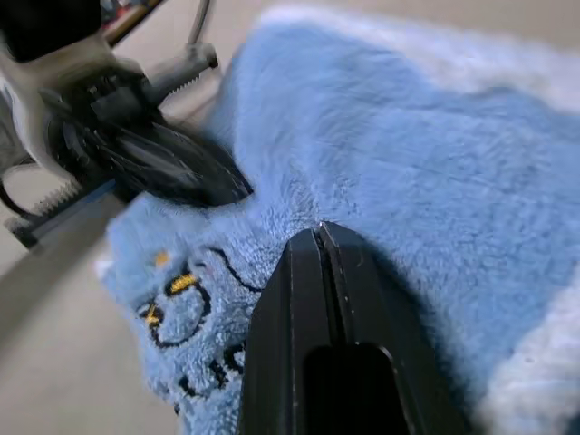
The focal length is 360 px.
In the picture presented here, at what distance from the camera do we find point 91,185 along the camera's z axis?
0.494 ft

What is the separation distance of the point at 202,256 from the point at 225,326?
1.01 inches

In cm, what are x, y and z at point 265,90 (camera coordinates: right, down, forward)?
(-0.8, -4.5, 12.8)

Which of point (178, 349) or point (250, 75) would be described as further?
point (250, 75)

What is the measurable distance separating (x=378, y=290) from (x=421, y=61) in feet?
0.24

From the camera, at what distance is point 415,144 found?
9.4 centimetres

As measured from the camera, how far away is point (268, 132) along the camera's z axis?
121 millimetres

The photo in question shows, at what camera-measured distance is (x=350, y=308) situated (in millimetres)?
64

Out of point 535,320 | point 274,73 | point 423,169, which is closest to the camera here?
point 535,320

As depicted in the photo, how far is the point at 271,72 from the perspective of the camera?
130 millimetres

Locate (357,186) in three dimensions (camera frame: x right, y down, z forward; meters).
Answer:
(0.019, -0.008, 0.100)

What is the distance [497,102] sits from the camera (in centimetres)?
8.3

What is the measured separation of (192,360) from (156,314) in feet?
0.07

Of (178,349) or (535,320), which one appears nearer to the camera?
(535,320)

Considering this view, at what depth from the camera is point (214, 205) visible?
118 mm

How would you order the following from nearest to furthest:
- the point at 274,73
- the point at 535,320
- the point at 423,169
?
the point at 535,320 → the point at 423,169 → the point at 274,73

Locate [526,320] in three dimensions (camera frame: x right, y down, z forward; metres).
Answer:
(0.044, 0.019, 0.064)

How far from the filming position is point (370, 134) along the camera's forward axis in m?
0.10

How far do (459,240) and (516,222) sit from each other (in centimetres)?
1.1

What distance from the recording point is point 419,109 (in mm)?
98

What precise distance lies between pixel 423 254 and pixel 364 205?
2.2 centimetres

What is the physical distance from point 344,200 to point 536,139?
0.05 metres

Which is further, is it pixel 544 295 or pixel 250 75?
pixel 250 75
